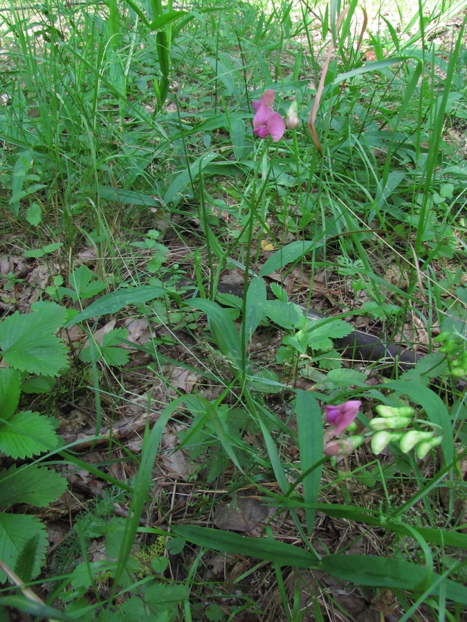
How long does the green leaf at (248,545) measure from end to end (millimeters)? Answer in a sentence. Measured along its longest side, the green leaf at (248,545) is about 96 mm.
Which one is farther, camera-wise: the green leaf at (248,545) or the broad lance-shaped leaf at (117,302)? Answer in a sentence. When the green leaf at (248,545) and the broad lance-shaped leaf at (117,302) are compared by camera distance, the farther is the broad lance-shaped leaf.
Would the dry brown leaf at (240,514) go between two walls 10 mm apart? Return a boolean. False
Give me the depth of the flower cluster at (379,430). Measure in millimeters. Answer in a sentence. The flower cluster at (379,430) has a depth from the camera of 264 mm.
